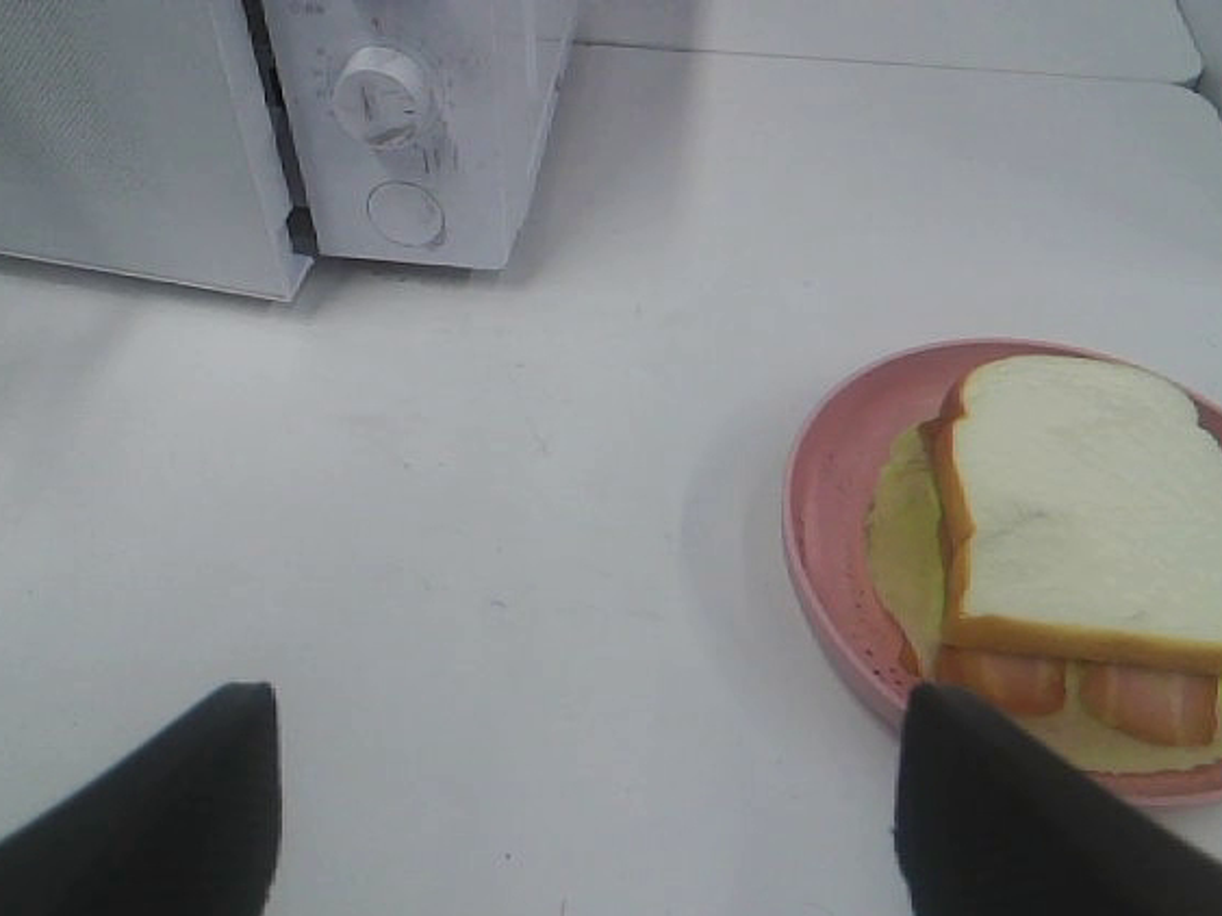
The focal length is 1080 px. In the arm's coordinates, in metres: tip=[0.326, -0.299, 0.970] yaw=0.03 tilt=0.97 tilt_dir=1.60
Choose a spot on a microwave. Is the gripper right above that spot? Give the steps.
Microwave: pixel (196, 142)
Spot straight below the gripper: below the image
Offset right in the image: about -0.168 m
Offset up in the image: about 0.357 m
Image right, in the arm's axes = (cos(yaw), sin(yaw)) = (cos(0.03), sin(0.03)) = (1.000, 0.030)
Image up, in the arm's axes = (-sin(yaw), cos(yaw)) = (-0.030, 1.000)
Move = offset right * image right + offset up * image up = -0.168 * (1.000, 0.030) + 0.357 * (-0.030, 1.000) = (-0.179, 0.352) m
Target = tip + move = (0.326, -0.299) + (-0.179, 0.352) = (0.147, 0.053) m
Length of the move = sqrt((-0.179)^2 + 0.352^2) = 0.395 m
Lined up (within 0.02 m)? 0.395 >= 0.02, so no
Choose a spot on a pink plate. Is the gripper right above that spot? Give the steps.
Pink plate: pixel (890, 396)
Spot straight below the gripper: below the image
Offset right in the image: about 0.134 m
Offset up in the image: about 0.250 m
Image right, in the arm's axes = (cos(yaw), sin(yaw)) = (cos(0.03), sin(0.03)) = (1.000, 0.030)
Image up, in the arm's axes = (-sin(yaw), cos(yaw)) = (-0.030, 1.000)
Move = offset right * image right + offset up * image up = 0.134 * (1.000, 0.030) + 0.250 * (-0.030, 1.000) = (0.127, 0.254) m
Target = tip + move = (0.326, -0.299) + (0.127, 0.254) = (0.453, -0.045) m
Length of the move = sqrt(0.127^2 + 0.254^2) = 0.284 m
Lined up (within 0.02 m)? 0.284 >= 0.02, so no
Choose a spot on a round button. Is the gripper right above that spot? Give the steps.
Round button: pixel (404, 211)
Spot straight below the gripper: below the image
Offset right in the image: about -0.080 m
Offset up in the image: about 0.346 m
Image right, in the arm's axes = (cos(yaw), sin(yaw)) = (cos(0.03), sin(0.03)) = (1.000, 0.030)
Image up, in the arm's axes = (-sin(yaw), cos(yaw)) = (-0.030, 1.000)
Move = offset right * image right + offset up * image up = -0.080 * (1.000, 0.030) + 0.346 * (-0.030, 1.000) = (-0.090, 0.344) m
Target = tip + move = (0.326, -0.299) + (-0.090, 0.344) = (0.236, 0.045) m
Length of the move = sqrt((-0.090)^2 + 0.344^2) = 0.356 m
Lined up (within 0.02 m)? 0.356 >= 0.02, so no
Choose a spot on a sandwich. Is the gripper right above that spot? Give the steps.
Sandwich: pixel (1064, 565)
Spot straight below the gripper: below the image
Offset right in the image: about 0.166 m
Offset up in the image: about 0.144 m
Image right, in the arm's axes = (cos(yaw), sin(yaw)) = (cos(0.03), sin(0.03)) = (1.000, 0.030)
Image up, in the arm's axes = (-sin(yaw), cos(yaw)) = (-0.030, 1.000)
Move = offset right * image right + offset up * image up = 0.166 * (1.000, 0.030) + 0.144 * (-0.030, 1.000) = (0.162, 0.149) m
Target = tip + move = (0.326, -0.299) + (0.162, 0.149) = (0.488, -0.150) m
Length of the move = sqrt(0.162^2 + 0.149^2) = 0.220 m
Lined up (within 0.02 m)? 0.220 >= 0.02, so no
